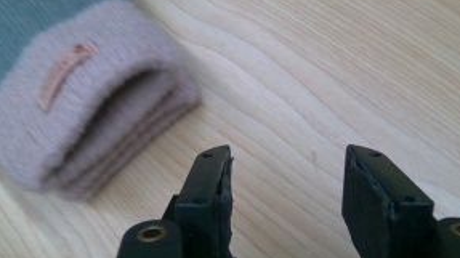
<question>If the robot turned its wrist camera as little as possible so that the small tag seen at x=66, y=72 ended up dead centre, would it turn left or right?</question>
<answer>Left</answer>
<question>If a crop mistakenly cut the cuff out of the photo, which half was removed, left or right?</question>
<answer>Left</answer>
<question>Moving the small tag seen at x=66, y=72 the least distance sideways to touch a side border, which border, left or right, would it touch?</question>
<answer>Left</answer>
